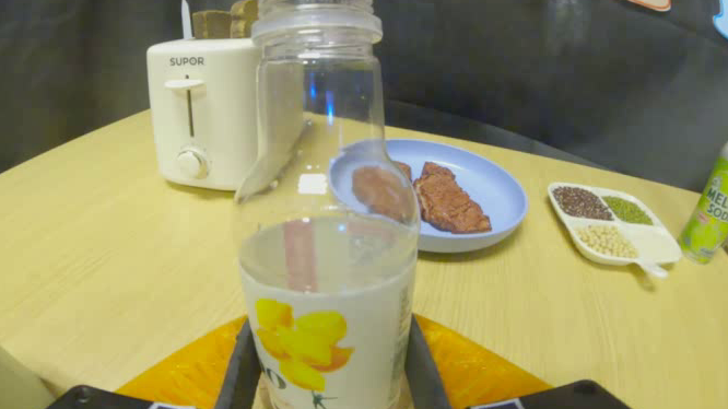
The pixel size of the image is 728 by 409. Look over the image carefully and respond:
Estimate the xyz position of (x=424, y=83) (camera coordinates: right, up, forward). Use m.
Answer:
(0.125, 0.276, 0.674)

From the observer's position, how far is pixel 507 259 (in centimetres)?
27.6

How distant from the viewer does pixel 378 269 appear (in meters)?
0.10

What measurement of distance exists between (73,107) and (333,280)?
0.71 m

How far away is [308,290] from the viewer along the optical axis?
95mm

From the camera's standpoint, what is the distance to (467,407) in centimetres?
7.8

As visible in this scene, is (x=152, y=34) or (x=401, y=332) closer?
(x=401, y=332)

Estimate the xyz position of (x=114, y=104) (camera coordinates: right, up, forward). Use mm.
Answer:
(-530, 238, 598)

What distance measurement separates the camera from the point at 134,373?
0.521ft

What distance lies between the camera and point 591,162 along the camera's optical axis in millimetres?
600

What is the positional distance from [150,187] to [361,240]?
34.7 centimetres

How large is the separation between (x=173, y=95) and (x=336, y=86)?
0.910ft

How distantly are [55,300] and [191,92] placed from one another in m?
0.24

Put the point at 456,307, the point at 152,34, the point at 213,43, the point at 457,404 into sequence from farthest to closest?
1. the point at 152,34
2. the point at 213,43
3. the point at 456,307
4. the point at 457,404

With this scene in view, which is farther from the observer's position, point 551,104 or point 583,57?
point 551,104

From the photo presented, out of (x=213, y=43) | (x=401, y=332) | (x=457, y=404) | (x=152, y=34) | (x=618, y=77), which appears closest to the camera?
(x=457, y=404)

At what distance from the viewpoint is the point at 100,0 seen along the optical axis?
0.45 m

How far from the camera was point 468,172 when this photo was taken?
388 mm

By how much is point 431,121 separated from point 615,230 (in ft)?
1.62

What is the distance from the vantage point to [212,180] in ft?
1.13

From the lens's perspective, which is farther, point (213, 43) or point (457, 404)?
point (213, 43)

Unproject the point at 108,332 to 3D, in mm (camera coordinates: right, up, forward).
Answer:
(-167, -103, 180)
